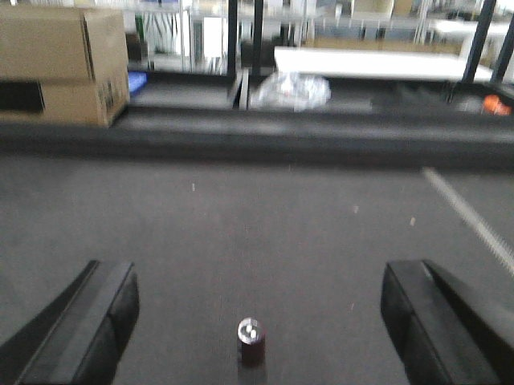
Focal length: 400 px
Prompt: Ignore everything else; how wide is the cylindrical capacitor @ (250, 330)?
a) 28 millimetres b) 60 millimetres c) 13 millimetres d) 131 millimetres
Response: a)

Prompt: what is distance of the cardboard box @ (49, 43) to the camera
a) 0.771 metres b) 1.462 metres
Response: a)

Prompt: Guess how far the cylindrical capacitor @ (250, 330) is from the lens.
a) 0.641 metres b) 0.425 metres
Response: b)

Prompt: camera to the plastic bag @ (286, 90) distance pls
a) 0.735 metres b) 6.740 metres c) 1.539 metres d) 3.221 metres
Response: c)

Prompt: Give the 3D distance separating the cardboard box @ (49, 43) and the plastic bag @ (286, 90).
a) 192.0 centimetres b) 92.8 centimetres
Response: b)

